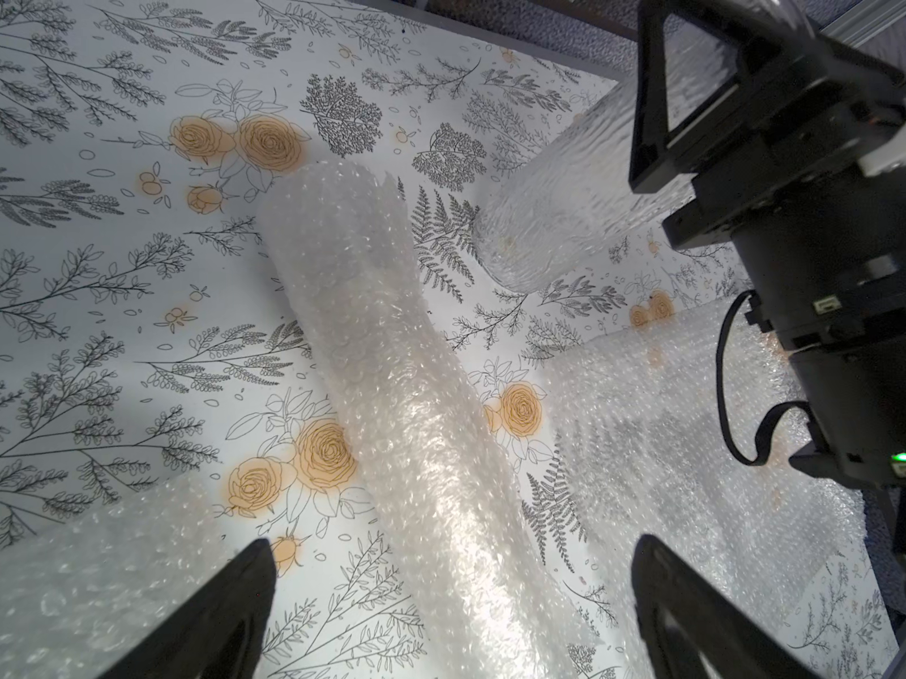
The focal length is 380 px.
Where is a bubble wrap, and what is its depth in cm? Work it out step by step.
Location: (501, 621)
Endpoints: (356, 455), (479, 403)
Size in the image = √((479 − 356)² + (455 − 403)²) = 134 px
True size ≈ 7.1 cm
Depth = focal length × true size / size in the image = 380 × 7.1 / 134 = 20.1 cm
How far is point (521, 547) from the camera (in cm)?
21.0
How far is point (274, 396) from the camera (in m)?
0.225
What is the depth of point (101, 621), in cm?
12.5
